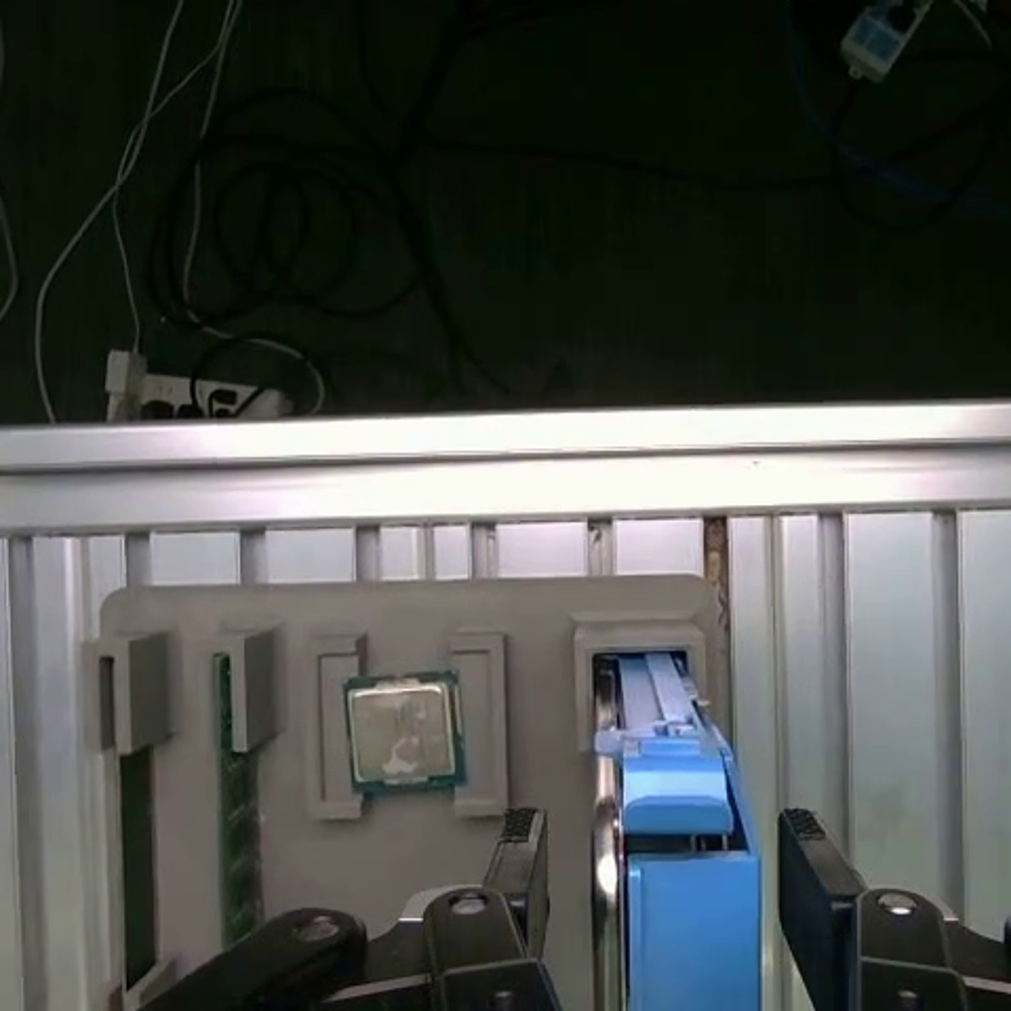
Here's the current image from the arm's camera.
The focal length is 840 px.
gripper aperture needed for the processor chip?
A. 8 centimeters B. 5 centimeters C. 12 centimeters D. 4 centimeters
D
What's the camera's distance to the memory stick?
A. 45 centimeters B. 78 centimeters C. 26 centimeters
C
What's the camera's distance to the grey holder tray?
A. 53 centimeters B. 8 centimeters C. 28 centimeters D. 15 centimeters
C
Estimate the distance that separates the disk @ column 685, row 908 and the processor chip @ column 405, row 734.
A. 32 centimeters B. 16 centimeters C. 66 centimeters
B
What is the distance between the camera and the processor chip?
A. 14 centimeters B. 27 centimeters
B
